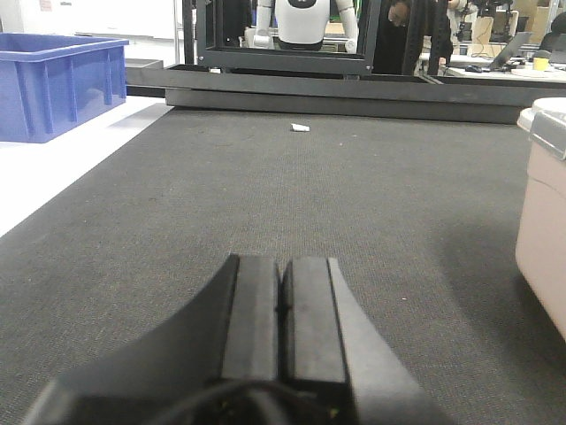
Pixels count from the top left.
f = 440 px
1. How far does the camera sit from the small white scrap @ (301, 128), in centimetres? A rough figure will do. Spell it out.
Eighty-five centimetres.
2. depth of point (294, 235)
Report lengths in centimetres. A rough figure will do. Spell it out.
Forty-five centimetres.
3. Between the blue crate @ (57, 84) and point (505, 97), which is further from where the shot was taken?
Point (505, 97).
4. In this image, is point (362, 294) over 50 centimetres away from the camera? Yes or no?
No.
